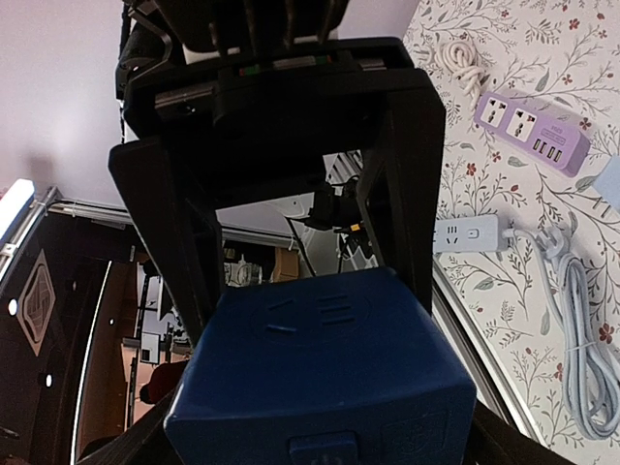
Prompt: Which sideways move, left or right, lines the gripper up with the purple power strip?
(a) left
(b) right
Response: (b)

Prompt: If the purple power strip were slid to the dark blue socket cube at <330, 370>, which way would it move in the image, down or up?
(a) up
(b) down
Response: (b)

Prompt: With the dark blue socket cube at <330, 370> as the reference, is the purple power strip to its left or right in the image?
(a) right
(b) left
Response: (a)

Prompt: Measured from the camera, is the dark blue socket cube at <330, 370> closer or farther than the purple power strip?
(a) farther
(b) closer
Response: (b)

